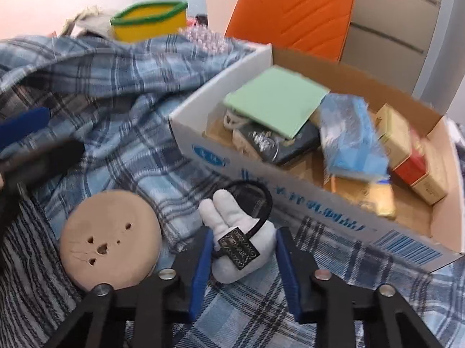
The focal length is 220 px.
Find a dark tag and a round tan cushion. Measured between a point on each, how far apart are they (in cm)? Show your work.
Dark tag: pixel (235, 244), depth ≈ 11.4 cm
Round tan cushion: pixel (111, 241), depth ≈ 12.3 cm
Difference in the image plane ≈ 8.3 cm
Depth difference = 12.3 − 11.4 = 0.9 cm
Straight-line distance = √(difference in the image plane² + depth difference²) = √(8.3² + 0.9²) = 8.3 cm
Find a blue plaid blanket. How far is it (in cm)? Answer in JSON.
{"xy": [111, 95], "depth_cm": 19.3}
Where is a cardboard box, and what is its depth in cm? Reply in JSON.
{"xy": [419, 241], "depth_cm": 10.0}
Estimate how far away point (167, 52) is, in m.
0.257
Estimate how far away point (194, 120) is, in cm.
18.5
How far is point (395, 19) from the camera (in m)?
0.546
